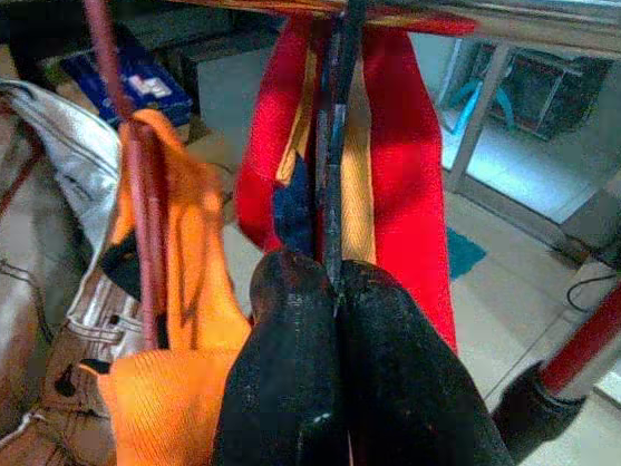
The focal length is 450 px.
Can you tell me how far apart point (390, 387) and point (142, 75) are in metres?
1.061

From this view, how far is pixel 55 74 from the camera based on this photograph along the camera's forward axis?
90.0 cm

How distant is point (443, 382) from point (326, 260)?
0.038 m

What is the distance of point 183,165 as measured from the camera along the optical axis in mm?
212

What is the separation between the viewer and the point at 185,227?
0.669ft

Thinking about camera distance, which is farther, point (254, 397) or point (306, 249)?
point (306, 249)

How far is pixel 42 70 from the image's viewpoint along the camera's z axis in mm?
889

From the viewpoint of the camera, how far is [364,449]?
2.40 inches

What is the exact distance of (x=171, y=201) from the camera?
0.683ft

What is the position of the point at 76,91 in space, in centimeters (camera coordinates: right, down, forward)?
(-48.1, -28.9, 89.9)

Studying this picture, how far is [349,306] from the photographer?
3.02 inches

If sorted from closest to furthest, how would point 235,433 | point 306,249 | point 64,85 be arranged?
point 235,433
point 306,249
point 64,85

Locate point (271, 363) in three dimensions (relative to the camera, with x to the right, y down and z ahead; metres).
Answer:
(-0.005, 0.018, 0.062)

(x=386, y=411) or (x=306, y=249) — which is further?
(x=306, y=249)

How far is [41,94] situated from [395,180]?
23.0 cm

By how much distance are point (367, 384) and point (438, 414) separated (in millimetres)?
10

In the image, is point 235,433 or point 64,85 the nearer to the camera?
point 235,433

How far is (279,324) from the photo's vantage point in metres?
0.068

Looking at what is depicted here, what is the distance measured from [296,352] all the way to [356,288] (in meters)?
0.019

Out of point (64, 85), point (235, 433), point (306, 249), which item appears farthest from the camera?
point (64, 85)

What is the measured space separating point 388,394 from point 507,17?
0.091 meters

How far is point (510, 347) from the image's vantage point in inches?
40.18

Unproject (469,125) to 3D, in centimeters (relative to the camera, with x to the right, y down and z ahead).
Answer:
(44.2, -29.9, 125.8)
